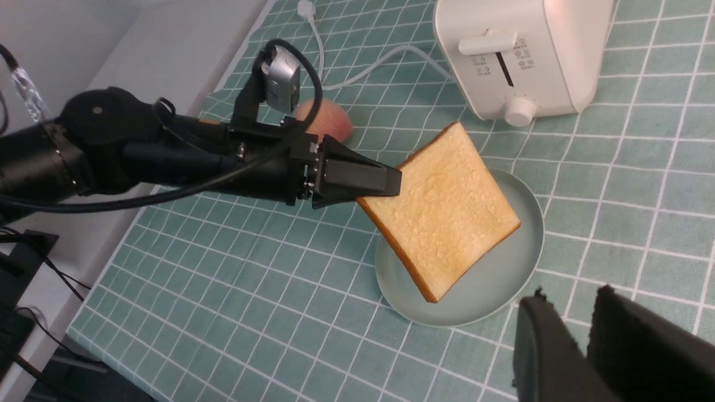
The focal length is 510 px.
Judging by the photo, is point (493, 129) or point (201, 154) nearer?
point (201, 154)

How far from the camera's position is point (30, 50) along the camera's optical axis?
1423mm

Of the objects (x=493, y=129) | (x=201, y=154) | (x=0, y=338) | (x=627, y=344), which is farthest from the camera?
(x=0, y=338)

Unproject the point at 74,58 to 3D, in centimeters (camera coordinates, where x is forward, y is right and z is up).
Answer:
(150.6, -81.2, 41.0)

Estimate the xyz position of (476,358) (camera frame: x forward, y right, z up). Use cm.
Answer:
(47.5, 11.1, -14.8)

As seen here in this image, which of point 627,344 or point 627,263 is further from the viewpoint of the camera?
point 627,263

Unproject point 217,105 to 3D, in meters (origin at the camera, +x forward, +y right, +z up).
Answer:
(1.047, -0.282, 0.193)

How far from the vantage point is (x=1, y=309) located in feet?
3.576

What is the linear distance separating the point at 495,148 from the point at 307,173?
11.00 inches

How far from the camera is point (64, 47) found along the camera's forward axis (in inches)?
58.36

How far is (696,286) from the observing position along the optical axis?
40.7cm

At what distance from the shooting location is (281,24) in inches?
43.15

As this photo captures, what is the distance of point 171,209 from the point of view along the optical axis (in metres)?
0.932

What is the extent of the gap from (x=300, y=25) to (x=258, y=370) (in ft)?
2.298

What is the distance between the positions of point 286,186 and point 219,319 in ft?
1.219

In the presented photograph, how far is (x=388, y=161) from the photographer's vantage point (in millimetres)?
678

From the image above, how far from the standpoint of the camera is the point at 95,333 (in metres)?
0.855

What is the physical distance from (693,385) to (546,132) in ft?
1.725

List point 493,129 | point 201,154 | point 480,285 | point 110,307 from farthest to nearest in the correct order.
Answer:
point 110,307
point 493,129
point 480,285
point 201,154

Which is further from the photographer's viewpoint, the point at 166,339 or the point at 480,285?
the point at 166,339

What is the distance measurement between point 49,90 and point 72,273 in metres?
0.699

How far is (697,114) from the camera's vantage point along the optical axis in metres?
0.483

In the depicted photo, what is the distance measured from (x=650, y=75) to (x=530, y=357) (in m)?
0.548
